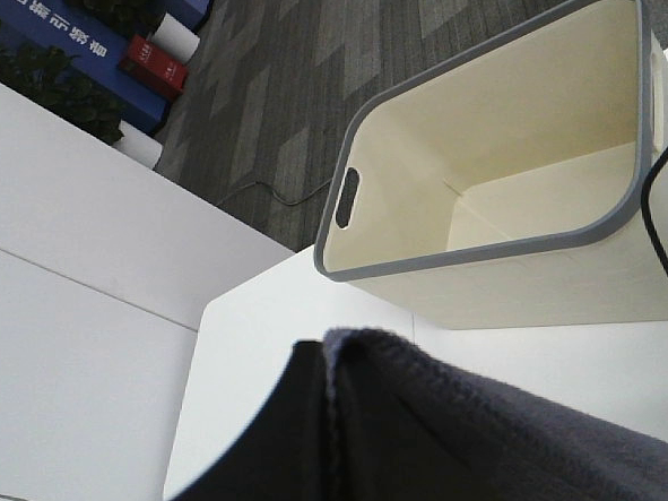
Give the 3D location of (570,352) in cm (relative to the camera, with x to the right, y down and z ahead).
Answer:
(24.8, 10.7, 60.0)

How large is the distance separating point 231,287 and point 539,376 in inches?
37.71

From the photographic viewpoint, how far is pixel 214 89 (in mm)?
4556

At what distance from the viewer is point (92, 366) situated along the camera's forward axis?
1083mm

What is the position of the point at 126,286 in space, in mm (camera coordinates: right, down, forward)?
(-452, 78, 1213)

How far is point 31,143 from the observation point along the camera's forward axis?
1.201 metres

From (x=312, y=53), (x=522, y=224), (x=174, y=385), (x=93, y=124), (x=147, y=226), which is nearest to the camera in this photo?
(x=522, y=224)

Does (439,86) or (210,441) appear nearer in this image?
(439,86)

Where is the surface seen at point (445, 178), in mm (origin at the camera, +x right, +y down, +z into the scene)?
(160, -103, 796)

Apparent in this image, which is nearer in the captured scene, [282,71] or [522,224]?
[522,224]

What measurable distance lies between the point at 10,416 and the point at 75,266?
319mm

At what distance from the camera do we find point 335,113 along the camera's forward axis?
283.4 centimetres

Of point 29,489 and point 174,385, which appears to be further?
point 174,385

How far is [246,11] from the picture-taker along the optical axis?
15.858ft

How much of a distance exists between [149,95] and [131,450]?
4871 millimetres

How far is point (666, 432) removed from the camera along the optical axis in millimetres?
504

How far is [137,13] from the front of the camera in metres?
5.366

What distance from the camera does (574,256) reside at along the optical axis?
1.468 feet

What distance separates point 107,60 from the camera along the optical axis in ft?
16.896

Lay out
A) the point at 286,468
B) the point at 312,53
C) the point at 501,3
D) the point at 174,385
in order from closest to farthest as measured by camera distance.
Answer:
the point at 286,468, the point at 174,385, the point at 501,3, the point at 312,53

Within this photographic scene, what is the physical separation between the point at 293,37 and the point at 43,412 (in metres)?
3.247

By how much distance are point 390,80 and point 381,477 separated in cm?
264.1

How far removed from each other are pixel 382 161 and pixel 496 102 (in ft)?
0.530
